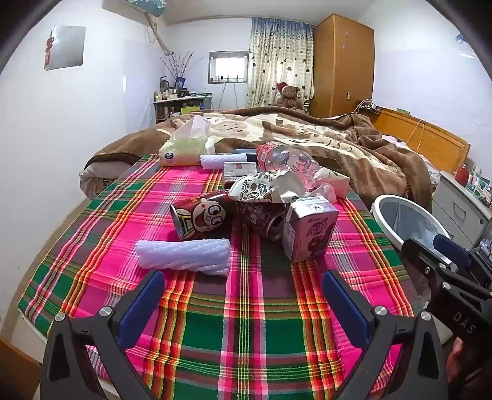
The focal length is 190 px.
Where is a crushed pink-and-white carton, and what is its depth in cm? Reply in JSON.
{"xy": [310, 222], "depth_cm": 18.8}
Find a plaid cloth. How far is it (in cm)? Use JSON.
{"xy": [260, 332], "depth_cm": 14.9}
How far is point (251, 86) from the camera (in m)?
2.178
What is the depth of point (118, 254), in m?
0.214
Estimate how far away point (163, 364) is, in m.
0.115
